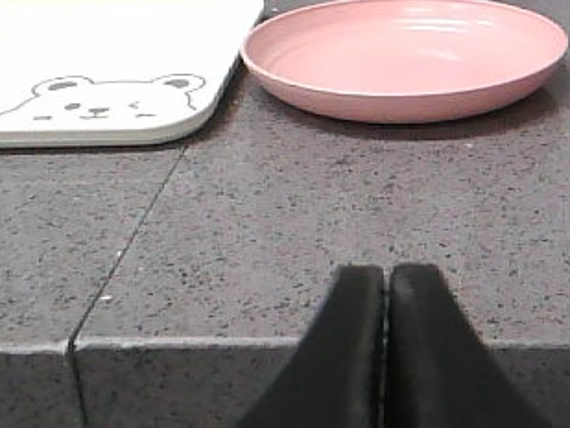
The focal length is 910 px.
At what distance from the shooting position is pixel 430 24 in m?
0.605

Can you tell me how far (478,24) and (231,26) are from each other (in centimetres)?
17.3

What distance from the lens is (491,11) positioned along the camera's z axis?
58.6 cm

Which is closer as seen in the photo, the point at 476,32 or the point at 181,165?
the point at 181,165

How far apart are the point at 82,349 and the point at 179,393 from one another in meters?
0.038

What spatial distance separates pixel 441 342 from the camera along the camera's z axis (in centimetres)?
9.6

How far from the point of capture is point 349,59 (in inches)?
22.64

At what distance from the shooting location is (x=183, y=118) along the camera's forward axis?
0.478 m

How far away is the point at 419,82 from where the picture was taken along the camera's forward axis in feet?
1.755

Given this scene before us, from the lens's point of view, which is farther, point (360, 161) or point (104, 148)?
point (104, 148)

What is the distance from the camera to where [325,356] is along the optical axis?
0.094 m

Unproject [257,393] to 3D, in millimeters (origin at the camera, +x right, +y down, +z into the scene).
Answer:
(-9, 63, 341)

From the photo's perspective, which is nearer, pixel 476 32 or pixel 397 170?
pixel 397 170

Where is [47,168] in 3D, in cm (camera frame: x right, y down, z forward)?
(-11.7, -2.3, 47.4)

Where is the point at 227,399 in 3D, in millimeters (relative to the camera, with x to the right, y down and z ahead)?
(-19, 65, 343)

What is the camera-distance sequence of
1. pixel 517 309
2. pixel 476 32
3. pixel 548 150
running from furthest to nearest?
1. pixel 476 32
2. pixel 548 150
3. pixel 517 309

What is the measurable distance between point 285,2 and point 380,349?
65.9cm

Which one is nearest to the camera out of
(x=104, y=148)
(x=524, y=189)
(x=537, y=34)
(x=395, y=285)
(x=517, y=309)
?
(x=395, y=285)

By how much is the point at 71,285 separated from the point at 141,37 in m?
0.306

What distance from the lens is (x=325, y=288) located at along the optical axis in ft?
1.175

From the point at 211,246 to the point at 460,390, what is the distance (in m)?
0.310

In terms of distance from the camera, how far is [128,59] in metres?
0.605

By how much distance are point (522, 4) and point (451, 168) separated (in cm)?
30.1
